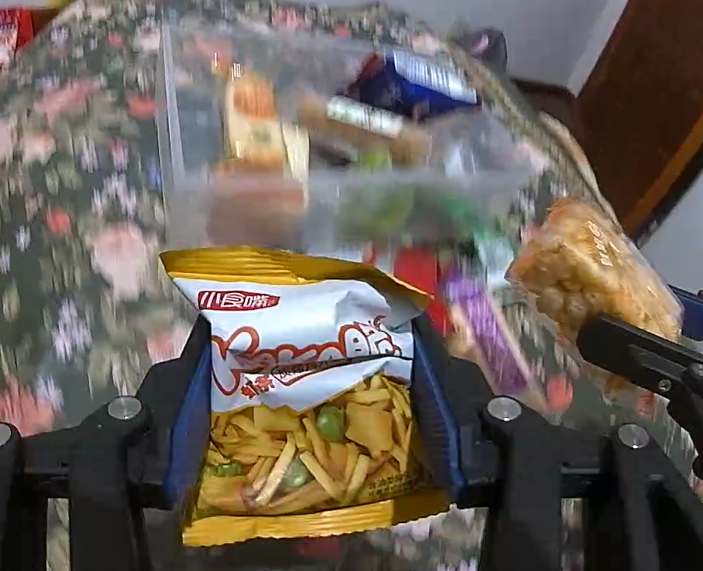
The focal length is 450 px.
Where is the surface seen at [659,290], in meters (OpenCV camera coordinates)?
(0.124, 0.008, 0.153)

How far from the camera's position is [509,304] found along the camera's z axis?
0.315 meters

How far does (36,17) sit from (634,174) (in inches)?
90.02

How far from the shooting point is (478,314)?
0.272 metres

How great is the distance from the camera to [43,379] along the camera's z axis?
189 mm

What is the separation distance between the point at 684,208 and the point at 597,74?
1.182 m

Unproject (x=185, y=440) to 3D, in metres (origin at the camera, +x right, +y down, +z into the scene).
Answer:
(-0.030, 0.030, 0.078)

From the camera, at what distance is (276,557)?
180mm

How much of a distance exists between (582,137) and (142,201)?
2266 millimetres

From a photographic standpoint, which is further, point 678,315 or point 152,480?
point 678,315

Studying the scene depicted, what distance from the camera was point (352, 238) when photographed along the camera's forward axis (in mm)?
296

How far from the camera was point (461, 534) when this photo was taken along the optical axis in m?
0.204

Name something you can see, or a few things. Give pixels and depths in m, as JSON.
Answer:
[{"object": "dark floral cloth", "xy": [37, 203], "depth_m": 0.237}, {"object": "white-and-yellow snack bag", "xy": [309, 380], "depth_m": 0.098}]

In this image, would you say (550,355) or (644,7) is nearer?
(550,355)

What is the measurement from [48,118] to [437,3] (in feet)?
5.403

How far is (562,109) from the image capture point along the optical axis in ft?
6.742

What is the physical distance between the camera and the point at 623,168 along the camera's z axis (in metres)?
1.846

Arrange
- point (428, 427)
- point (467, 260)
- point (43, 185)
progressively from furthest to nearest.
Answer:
1. point (467, 260)
2. point (43, 185)
3. point (428, 427)
